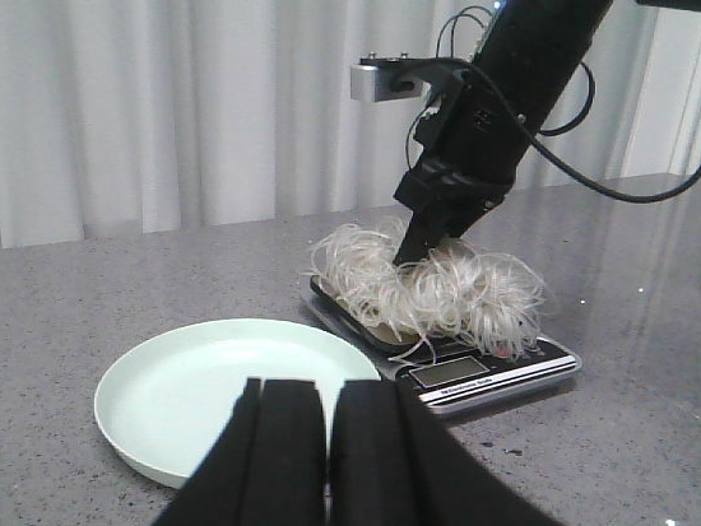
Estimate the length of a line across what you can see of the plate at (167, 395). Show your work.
Actual span ≈ 18.0 cm
Opposite edges: (103, 434), (353, 346)
Apparent span = √((353 − 103)² + (434 − 346)²) = 265 px
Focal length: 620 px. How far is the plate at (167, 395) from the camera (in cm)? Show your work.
Depth = focal length × actual span / apparent span = 620 × 18.0 / 265 = 42.1 cm
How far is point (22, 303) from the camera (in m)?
0.562
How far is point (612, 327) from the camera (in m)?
0.561
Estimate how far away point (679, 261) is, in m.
0.729
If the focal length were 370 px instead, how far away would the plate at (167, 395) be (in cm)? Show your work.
Depth = focal length × actual span / apparent span = 370 × 18.0 / 265 = 25.1 cm
